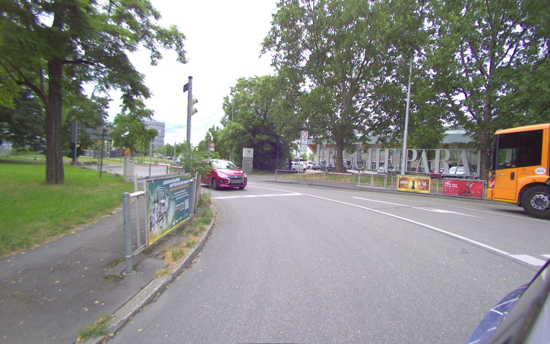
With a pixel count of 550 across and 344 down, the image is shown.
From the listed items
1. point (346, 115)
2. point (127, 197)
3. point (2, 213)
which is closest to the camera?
point (127, 197)

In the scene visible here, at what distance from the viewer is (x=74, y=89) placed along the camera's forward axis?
1041 cm

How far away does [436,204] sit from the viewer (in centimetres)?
1051

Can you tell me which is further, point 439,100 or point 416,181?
point 439,100

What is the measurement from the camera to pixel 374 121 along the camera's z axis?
27.7 meters

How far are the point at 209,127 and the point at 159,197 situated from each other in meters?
47.2

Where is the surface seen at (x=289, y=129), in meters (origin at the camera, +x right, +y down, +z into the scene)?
(1.63, -3.46, 26.01)

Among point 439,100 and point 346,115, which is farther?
point 346,115

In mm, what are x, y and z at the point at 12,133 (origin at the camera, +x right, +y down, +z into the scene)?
(-21390, -2799, 23519)

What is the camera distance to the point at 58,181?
10.1 meters

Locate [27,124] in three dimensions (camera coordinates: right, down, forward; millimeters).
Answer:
(-17799, -3118, 20766)

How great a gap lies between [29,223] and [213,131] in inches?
1762

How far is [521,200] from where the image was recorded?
944cm

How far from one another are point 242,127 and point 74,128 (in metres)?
17.0

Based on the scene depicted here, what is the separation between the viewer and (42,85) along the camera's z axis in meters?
9.59

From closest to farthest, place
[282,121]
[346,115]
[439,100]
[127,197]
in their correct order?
1. [127,197]
2. [439,100]
3. [282,121]
4. [346,115]

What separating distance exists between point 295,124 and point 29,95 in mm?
22303

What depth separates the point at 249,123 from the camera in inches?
1417

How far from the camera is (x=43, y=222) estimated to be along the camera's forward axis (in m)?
5.05

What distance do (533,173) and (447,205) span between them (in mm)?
2602

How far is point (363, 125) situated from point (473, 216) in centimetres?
1840

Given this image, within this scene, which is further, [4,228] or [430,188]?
[430,188]

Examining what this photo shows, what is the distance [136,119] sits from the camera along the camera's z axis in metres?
56.6
